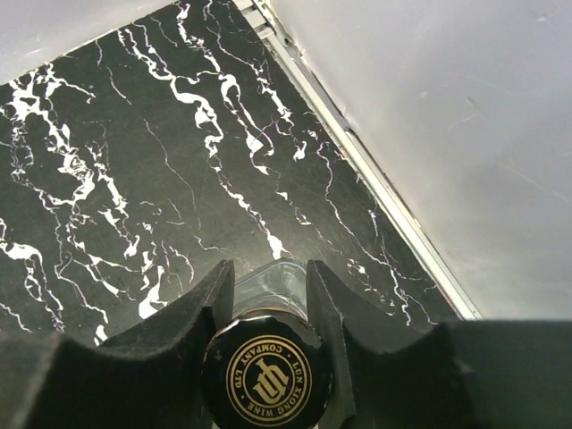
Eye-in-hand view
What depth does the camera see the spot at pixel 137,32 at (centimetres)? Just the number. 42.2
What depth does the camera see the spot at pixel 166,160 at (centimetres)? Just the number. 38.8
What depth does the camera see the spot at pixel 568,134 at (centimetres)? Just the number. 20.8
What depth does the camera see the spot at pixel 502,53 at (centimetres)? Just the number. 21.8
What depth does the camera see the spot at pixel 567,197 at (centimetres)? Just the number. 22.9
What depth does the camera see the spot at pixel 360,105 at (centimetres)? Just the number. 40.7
